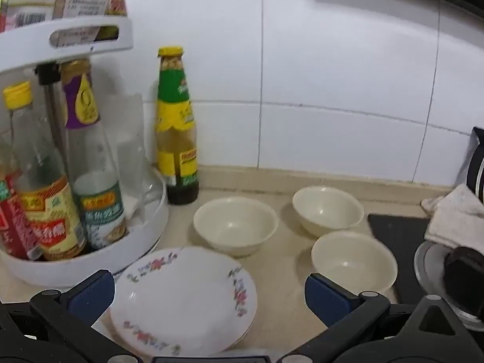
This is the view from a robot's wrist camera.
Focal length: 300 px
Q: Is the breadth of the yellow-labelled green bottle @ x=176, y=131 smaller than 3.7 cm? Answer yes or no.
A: No.
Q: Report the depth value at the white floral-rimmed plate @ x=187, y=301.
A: 33.9 cm.
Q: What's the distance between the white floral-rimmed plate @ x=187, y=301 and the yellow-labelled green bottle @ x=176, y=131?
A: 25.4 cm.
